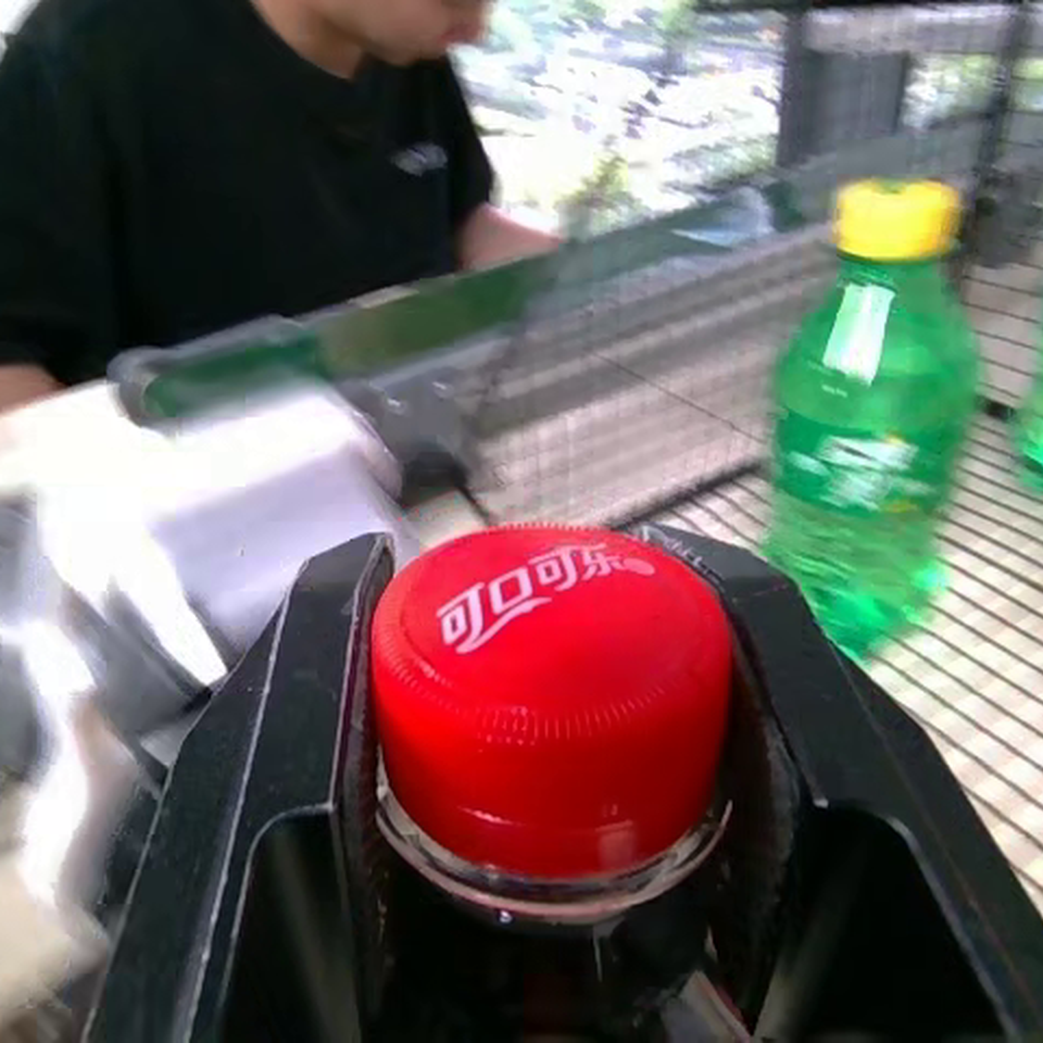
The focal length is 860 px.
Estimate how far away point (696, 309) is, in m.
0.476
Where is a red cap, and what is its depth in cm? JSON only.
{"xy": [550, 679], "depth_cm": 6.3}
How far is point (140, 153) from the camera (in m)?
0.635
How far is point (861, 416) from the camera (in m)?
0.242
